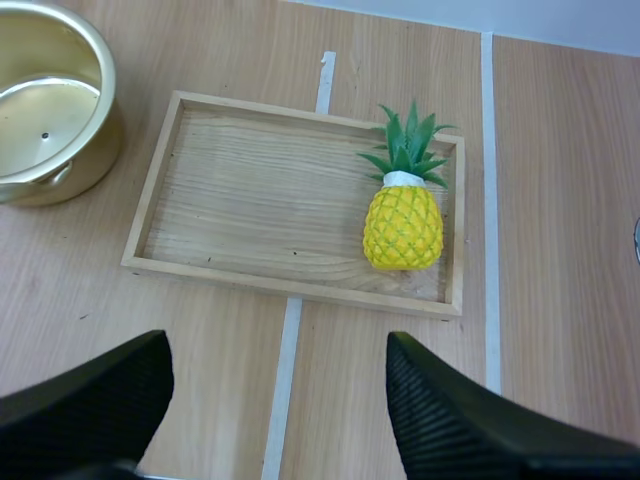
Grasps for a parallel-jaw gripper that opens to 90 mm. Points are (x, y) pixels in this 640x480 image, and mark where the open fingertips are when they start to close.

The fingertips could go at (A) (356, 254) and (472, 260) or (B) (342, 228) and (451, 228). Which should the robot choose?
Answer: B

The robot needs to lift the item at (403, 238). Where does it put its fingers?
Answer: [[356, 194], [446, 193]]

